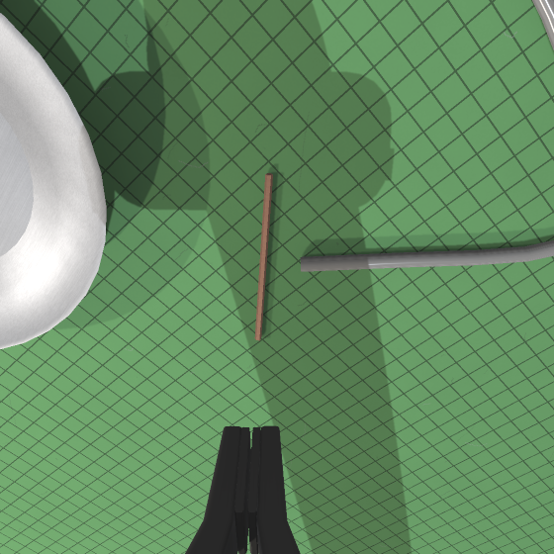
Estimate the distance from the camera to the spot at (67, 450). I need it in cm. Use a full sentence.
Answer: The estimated depth of the spot at (67, 450) from the camera is 28.9 cm.
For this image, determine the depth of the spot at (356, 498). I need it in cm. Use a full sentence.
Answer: The spot at (356, 498) sits 30.1 cm from the camera.
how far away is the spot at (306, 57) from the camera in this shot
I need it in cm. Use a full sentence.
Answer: The camera's distance to the spot at (306, 57) comes out to 18.1 cm.
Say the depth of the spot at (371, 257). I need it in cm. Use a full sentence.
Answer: Looking through the camera, the spot at (371, 257) is about 21.5 cm away.
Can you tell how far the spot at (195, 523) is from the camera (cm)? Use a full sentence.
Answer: The camera's distance to the spot at (195, 523) comes out to 31.9 cm.
